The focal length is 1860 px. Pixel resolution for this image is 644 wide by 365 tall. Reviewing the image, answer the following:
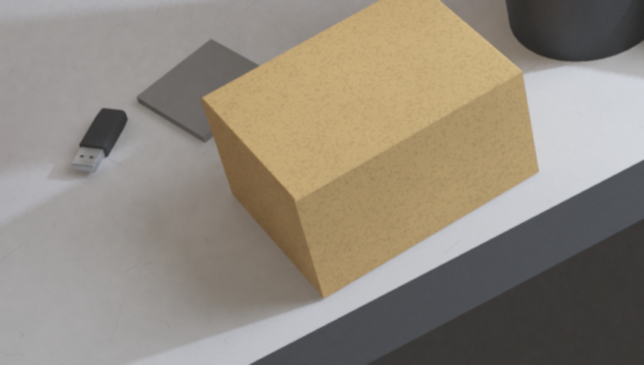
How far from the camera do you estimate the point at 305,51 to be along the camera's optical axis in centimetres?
83.4

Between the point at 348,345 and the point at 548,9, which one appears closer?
the point at 348,345

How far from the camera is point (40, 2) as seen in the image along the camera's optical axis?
1.005 meters

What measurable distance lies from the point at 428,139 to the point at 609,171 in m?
0.094

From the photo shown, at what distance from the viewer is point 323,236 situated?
78.9cm

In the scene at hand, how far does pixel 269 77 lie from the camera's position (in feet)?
2.710

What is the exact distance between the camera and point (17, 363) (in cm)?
82.1

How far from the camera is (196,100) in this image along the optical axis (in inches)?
36.04

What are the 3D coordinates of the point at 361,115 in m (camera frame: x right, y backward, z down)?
(0.017, -0.797, -0.029)

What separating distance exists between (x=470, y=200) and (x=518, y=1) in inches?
4.40

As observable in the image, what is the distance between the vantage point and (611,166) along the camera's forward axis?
833 mm

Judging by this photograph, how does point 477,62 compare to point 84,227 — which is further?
point 84,227

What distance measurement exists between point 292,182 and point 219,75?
163 millimetres

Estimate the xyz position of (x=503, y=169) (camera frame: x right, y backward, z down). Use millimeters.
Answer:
(80, -825, -6)

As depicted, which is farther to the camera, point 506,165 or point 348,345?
point 506,165

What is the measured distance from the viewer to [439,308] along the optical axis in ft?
1.724

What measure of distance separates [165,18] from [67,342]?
0.218 metres
